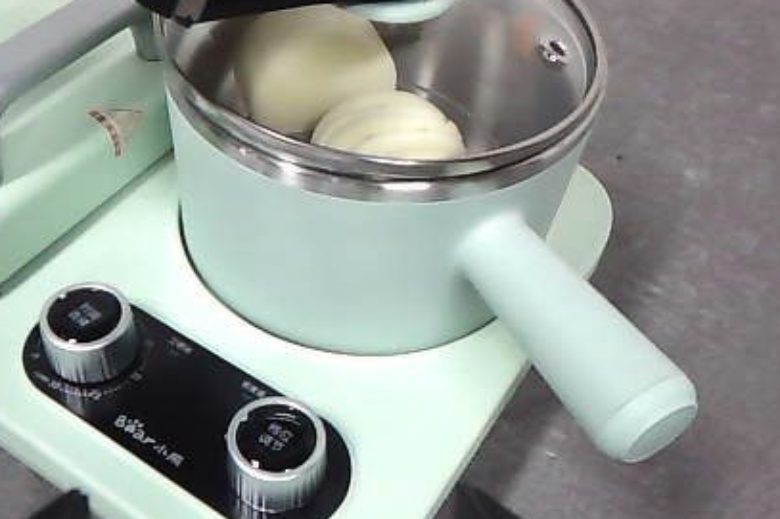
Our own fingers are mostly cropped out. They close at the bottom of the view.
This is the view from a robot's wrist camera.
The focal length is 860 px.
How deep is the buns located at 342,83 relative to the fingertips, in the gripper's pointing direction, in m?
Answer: 0.244m
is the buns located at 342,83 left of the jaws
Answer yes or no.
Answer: No
